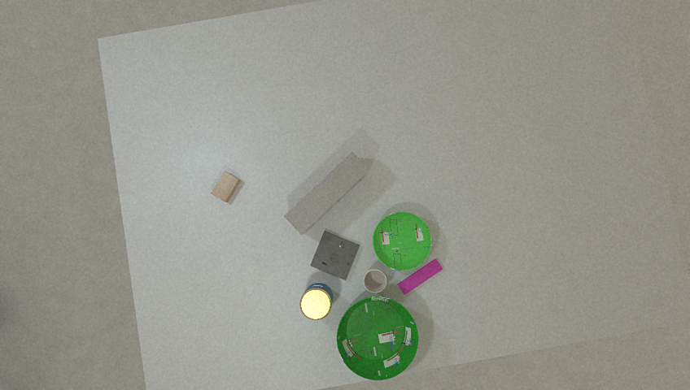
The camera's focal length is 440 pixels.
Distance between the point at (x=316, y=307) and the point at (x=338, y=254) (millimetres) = 161
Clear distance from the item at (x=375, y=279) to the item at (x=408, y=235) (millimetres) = 17
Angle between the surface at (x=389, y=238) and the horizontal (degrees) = 0
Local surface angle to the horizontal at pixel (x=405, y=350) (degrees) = 70
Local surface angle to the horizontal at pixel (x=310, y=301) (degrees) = 0
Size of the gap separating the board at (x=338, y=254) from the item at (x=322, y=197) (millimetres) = 29
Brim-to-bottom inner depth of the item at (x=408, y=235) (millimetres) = 36
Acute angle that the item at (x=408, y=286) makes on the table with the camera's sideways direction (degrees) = 34
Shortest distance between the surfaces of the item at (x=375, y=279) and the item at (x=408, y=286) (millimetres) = 37
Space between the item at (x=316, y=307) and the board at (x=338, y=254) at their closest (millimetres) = 29
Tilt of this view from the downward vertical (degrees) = 4
